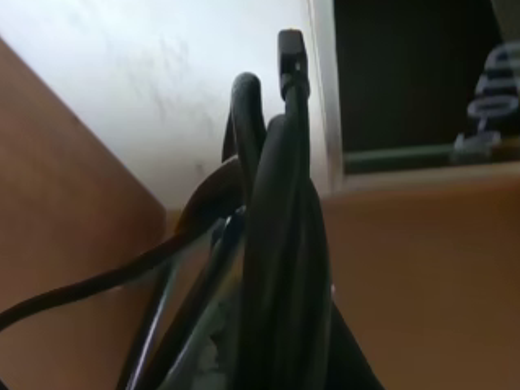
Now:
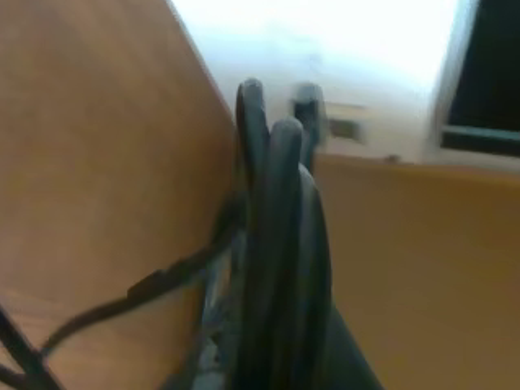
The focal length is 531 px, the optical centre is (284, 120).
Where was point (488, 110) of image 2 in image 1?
[376, 135]
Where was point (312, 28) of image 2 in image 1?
[198, 98]
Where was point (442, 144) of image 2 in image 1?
[346, 173]
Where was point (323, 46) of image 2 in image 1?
[213, 111]
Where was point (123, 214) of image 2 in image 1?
[49, 312]
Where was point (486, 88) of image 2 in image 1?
[369, 118]
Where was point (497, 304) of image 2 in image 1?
[424, 308]
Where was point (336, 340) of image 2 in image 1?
on the gripper
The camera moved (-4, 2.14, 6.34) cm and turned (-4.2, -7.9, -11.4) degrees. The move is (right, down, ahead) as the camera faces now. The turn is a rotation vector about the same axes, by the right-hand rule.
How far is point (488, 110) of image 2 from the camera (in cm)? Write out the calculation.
Match in image 1: (376, 135)
Lens distortion: small
Without the rotation = (376, 135) rotated by (4.2, 7.9, 11.4) degrees = (452, 122)
Shift in x = 452 - 488 = -36 px
Pixels from centre = 452 - 284 = 168 px
Depth = (focal length · move right - pixels from centre · move ahead) / shift = (531 · (-4) - 168 · 6.34) / (-36) = (-2124 - 1065.12) / (-36) = -3189.12 / (-36) = 88.6 cm
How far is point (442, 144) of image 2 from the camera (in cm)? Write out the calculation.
Match in image 1: (346, 173)
Lens distortion: small
Without the rotation = (346, 173) rotated by (4.2, 7.9, 11.4) degrees = (413, 154)
Shift in x = 413 - 442 = -29 px
Pixels from centre = 413 - 284 = 129 px
Depth = (focal length · move right - pixels from centre · move ahead) / shift = (531 · (-4) - 129 · 6.34) / (-29) = (-2124 - 817.86) / (-29) = -2941.86 / (-29) = 101.4 cm
